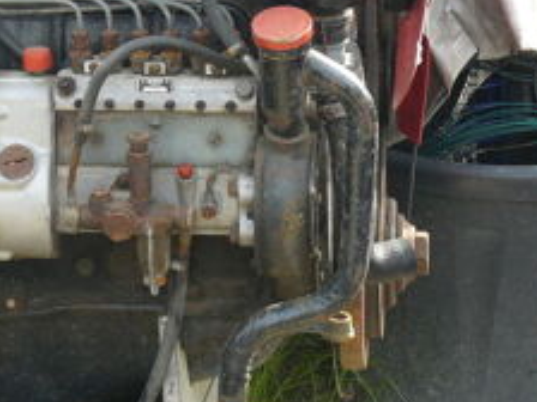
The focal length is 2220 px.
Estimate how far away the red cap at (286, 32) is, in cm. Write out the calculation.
Opposite edges: (250, 29), (313, 29)
Actual size ≈ 7.0 cm
Apparent size = 313 - 250 = 63 px
Depth = focal length · actual size / apparent size = 2220 · 7.0 / 63 = 246.7 cm
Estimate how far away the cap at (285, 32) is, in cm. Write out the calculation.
Opposite edges: (250, 28), (314, 28)
Actual size ≈ 7.0 cm
Apparent size = 314 - 250 = 64 px
Depth = focal length · actual size / apparent size = 2220 · 7.0 / 64 = 242.8 cm
